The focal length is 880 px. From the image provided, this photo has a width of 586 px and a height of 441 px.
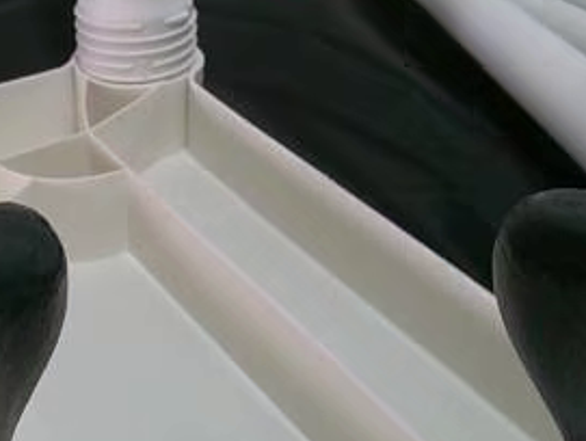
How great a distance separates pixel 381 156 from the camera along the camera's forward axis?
13.47 inches

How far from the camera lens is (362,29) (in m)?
0.46

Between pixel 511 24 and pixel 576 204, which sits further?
pixel 511 24

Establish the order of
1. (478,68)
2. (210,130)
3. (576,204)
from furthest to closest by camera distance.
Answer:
(478,68)
(210,130)
(576,204)

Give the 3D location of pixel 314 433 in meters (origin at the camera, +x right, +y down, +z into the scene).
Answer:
(0.005, 0.052, 0.221)

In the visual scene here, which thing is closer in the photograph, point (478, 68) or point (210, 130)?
point (210, 130)

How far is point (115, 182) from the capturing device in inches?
11.41

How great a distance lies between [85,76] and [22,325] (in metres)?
0.25

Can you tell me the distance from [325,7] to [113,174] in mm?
239

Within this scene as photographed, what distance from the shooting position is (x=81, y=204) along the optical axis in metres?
0.28

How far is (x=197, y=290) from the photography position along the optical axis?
10.33 inches

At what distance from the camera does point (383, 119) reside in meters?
0.37

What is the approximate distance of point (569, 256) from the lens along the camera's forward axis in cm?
9.0

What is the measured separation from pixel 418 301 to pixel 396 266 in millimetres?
13

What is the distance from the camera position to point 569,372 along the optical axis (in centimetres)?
9.1

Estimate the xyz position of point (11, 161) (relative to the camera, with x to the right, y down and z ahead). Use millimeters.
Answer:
(-94, -20, 288)

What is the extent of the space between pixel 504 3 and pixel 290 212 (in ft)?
0.65

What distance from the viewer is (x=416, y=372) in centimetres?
23.4

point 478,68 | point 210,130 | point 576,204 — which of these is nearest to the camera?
point 576,204

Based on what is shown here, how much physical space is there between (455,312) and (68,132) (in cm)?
16.5

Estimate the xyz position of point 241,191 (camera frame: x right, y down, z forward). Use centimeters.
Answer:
(-1.8, -1.0, 30.1)

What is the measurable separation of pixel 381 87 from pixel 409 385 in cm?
19.6

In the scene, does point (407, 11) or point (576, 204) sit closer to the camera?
point (576, 204)
